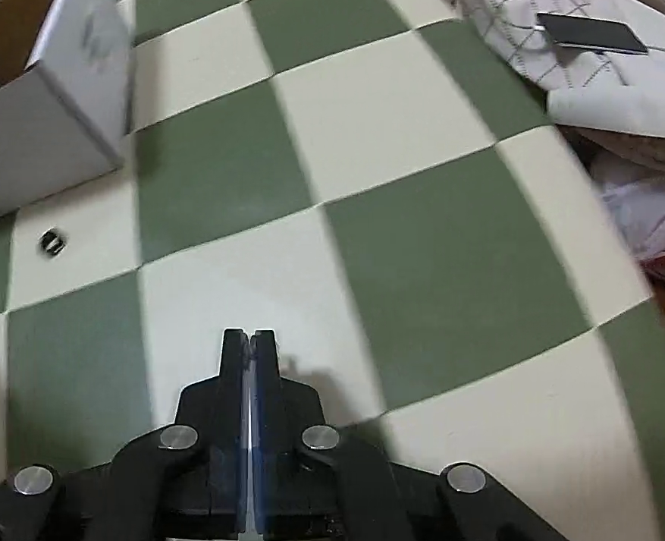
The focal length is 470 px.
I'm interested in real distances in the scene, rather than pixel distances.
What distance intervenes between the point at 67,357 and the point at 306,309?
0.099 m

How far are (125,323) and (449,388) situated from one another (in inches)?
4.72

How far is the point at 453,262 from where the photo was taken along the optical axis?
0.157 m

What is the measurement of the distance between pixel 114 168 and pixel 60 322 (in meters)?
0.078

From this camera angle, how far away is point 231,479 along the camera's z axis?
7.3 centimetres

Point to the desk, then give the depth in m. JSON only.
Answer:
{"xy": [365, 179], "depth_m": 0.176}

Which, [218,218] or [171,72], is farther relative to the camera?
[171,72]

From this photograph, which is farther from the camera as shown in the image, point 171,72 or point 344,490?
point 171,72

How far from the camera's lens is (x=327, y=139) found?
0.188 meters

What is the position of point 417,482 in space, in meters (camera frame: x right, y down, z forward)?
(0.016, 0.036, 0.074)

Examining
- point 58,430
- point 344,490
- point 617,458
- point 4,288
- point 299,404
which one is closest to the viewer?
point 344,490

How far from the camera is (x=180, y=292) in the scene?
0.556 feet

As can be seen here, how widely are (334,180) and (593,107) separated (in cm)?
42.6

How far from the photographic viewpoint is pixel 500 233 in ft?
0.518

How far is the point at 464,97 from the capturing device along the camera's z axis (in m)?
0.185

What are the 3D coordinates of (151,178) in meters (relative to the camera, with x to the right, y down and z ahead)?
(-0.081, -0.041, 0.196)

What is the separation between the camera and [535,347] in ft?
0.460

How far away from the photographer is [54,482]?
0.192ft
